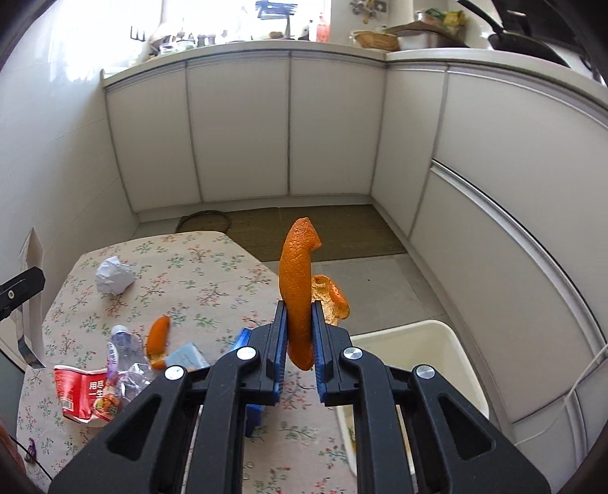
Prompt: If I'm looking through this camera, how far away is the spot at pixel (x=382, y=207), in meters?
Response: 1.019

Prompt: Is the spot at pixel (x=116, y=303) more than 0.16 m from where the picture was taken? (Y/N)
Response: Y

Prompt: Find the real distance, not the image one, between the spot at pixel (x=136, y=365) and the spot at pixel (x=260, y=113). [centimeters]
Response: 89.3

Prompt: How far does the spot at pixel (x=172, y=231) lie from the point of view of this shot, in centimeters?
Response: 97.2

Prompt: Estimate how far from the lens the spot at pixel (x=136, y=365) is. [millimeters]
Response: 236

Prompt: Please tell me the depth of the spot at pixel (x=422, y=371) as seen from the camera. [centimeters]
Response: 6.4

